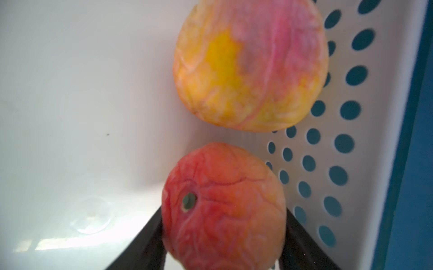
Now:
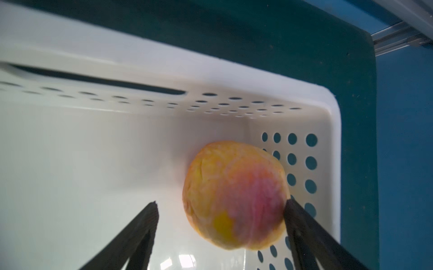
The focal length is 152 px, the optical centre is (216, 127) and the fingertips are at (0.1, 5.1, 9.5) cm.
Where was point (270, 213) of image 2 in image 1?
[299, 55]
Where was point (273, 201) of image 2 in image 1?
[305, 37]
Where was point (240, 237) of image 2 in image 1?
[249, 79]
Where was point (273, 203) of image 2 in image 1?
[305, 40]
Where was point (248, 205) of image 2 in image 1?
[266, 29]
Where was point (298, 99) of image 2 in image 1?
out of view
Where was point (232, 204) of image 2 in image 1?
[240, 20]
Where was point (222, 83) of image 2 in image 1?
out of view
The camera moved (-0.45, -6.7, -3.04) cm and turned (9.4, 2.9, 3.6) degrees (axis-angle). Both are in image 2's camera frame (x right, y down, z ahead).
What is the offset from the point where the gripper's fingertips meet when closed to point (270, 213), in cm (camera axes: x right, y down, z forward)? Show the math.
Same point in image 1: (299, 55)
Lens distortion: small
Without the rotation = (299, 55) rotated by (-9.4, -2.9, -3.6) degrees = (281, 81)
Shift in y = 81 - 213 = -132 px
Pixels from centre = 81 - 127 = -46 px
Depth = (focal length * move down - pixels from centre * move ahead) / shift = (152 * (-6.7) - (-46) * (-3.04)) / (-132) = (-1018.4 - 139.84) / (-132) = -1158.24 / (-132) = 8.8 cm
Right of the camera ~ 3.2 cm
Down from the camera ~ 4.7 cm
Offset = (right, down, depth) - fingertips = (3.2, 4.7, 8.8) - (0.1, 5.1, 9.5) = (3.1, -0.4, -0.7) cm
Between the fingers? maybe
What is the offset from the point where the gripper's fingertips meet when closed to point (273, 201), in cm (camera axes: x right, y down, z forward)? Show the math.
Same point in image 1: (305, 37)
Lens distortion: small
Without the rotation = (305, 37) rotated by (-9.4, -2.9, -3.6) degrees = (284, 65)
Shift in y = 65 - 201 = -136 px
Pixels from centre = 65 - 127 = -62 px
Depth = (focal length * move down - pixels from centre * move ahead) / shift = (152 * (-6.7) - (-62) * (-3.04)) / (-136) = (-1018.4 - 188.48) / (-136) = -1206.88 / (-136) = 8.9 cm
Right of the camera ~ 3.3 cm
Down from the camera ~ 4.1 cm
Offset = (right, down, depth) - fingertips = (3.3, 4.1, 8.9) - (0.1, 5.1, 9.5) = (3.2, -1.0, -0.6) cm
Between the fingers? maybe
